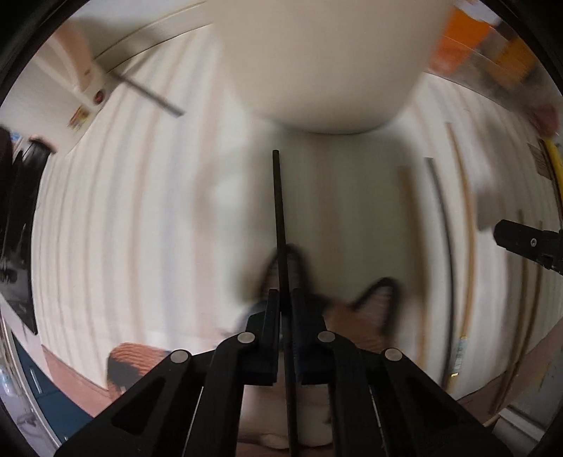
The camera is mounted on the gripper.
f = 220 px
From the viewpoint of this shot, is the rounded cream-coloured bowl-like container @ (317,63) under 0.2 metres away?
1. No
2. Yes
2. Yes

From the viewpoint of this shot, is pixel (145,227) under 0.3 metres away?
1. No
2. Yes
2. Yes

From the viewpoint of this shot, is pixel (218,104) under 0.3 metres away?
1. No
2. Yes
2. Yes

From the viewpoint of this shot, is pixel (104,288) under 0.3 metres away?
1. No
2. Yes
2. Yes

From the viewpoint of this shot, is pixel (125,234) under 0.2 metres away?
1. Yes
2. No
1. Yes

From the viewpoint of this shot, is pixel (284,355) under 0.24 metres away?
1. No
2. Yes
2. Yes

